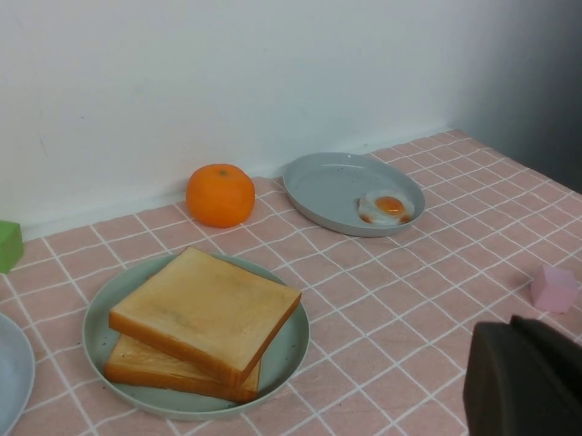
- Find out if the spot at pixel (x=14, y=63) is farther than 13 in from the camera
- yes
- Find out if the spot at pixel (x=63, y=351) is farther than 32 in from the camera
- no
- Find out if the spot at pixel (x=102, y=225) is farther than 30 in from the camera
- no
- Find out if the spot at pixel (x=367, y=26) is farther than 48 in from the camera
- no
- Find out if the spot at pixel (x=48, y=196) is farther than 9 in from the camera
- yes
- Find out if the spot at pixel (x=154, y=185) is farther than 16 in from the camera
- yes
